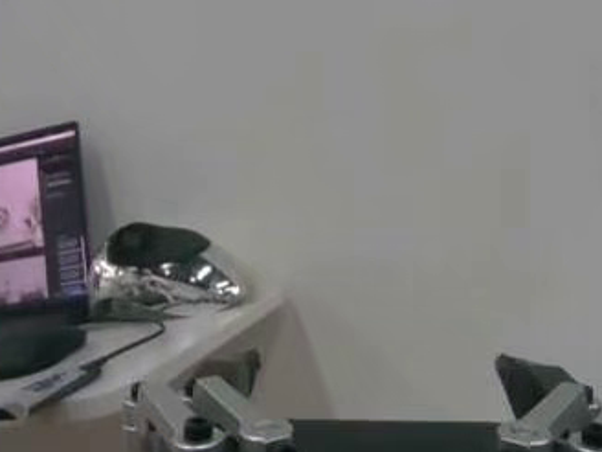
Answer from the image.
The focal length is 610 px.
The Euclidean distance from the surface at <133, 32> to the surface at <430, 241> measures 49.0 centimetres.
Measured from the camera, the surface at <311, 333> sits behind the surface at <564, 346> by 11.0 centimetres.
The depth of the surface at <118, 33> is 84.9 centimetres.
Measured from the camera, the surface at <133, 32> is 84.0 centimetres away.
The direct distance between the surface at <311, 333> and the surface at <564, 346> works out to 30.3 centimetres.
